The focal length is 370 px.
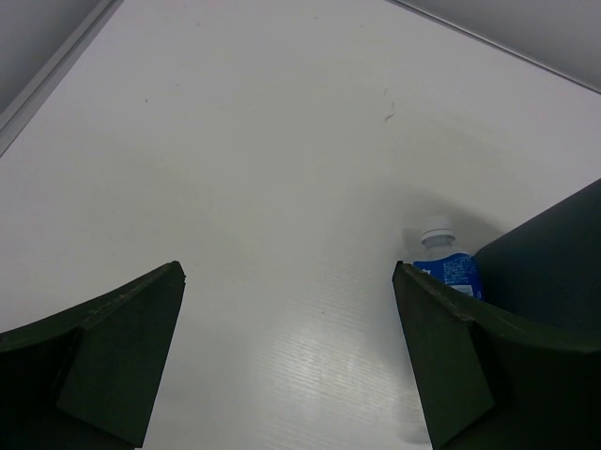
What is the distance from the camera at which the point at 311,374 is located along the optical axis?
0.32 m

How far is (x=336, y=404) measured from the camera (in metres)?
0.32

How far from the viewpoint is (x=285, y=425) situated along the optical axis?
0.30m

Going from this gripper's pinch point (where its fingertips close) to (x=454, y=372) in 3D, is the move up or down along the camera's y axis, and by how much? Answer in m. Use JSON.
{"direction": "down", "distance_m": 0.019}

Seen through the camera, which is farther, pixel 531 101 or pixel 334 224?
pixel 531 101

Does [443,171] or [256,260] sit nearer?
[256,260]

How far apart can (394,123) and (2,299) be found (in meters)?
0.43

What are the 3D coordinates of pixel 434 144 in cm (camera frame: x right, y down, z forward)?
(16.1, -10.0, 45.4)

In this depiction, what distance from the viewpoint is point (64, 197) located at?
0.33 meters

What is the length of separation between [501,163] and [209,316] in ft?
1.31

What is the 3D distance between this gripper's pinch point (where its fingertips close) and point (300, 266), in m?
0.21

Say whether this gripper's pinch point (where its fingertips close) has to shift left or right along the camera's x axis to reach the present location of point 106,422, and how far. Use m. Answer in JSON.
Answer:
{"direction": "left", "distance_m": 0.043}

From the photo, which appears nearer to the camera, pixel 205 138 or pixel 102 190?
pixel 102 190

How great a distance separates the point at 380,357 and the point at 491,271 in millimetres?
137

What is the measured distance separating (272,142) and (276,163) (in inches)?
1.08

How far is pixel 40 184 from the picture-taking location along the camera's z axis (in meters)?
0.33

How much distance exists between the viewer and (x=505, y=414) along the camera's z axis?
2.73 inches

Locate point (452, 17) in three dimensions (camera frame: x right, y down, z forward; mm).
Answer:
(238, -335, 585)

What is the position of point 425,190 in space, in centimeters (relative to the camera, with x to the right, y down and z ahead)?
(14.1, -4.0, 42.5)

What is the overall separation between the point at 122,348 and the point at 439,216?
0.38m

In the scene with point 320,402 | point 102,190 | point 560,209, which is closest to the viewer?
point 560,209

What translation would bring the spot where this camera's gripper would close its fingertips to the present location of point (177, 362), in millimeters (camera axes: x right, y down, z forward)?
(-98, 95, 154)

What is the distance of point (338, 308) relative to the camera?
35.0 cm

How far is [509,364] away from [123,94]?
0.42 metres

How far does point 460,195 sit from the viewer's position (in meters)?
0.43

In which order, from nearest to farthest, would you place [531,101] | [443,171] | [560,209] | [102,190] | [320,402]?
[560,209], [320,402], [102,190], [443,171], [531,101]

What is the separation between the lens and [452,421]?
0.310 feet
